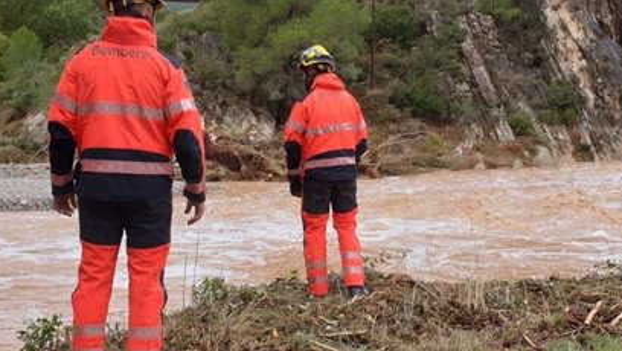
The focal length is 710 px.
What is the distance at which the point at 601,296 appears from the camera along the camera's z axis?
5204 millimetres

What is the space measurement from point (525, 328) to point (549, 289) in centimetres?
118

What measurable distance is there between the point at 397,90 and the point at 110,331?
886 inches

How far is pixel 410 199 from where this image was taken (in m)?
16.4

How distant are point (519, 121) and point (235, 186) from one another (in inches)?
485

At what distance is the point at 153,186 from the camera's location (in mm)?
3553

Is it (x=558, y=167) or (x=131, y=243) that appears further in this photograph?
(x=558, y=167)

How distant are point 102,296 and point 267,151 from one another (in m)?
17.3

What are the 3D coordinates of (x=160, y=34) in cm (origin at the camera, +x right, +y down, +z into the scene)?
(-574, -540, 2714)

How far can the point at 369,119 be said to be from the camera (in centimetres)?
2578

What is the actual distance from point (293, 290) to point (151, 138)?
278 centimetres

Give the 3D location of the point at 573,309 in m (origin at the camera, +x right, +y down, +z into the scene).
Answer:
(1.80, 0.91, 4.91)

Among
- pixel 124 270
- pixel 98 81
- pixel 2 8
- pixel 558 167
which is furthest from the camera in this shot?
pixel 2 8

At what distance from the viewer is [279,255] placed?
10.3 meters

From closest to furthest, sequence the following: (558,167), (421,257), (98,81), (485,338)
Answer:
1. (98,81)
2. (485,338)
3. (421,257)
4. (558,167)

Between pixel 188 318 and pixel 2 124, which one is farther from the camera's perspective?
pixel 2 124

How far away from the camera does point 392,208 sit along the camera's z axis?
1515 cm

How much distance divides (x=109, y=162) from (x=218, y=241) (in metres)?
7.79

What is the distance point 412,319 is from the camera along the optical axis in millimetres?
4801

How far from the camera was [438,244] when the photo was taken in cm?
1128

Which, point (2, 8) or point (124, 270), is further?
point (2, 8)

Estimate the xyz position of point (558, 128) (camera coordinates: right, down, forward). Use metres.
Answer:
(9.11, -1.71, 26.09)

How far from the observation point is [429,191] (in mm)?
17754
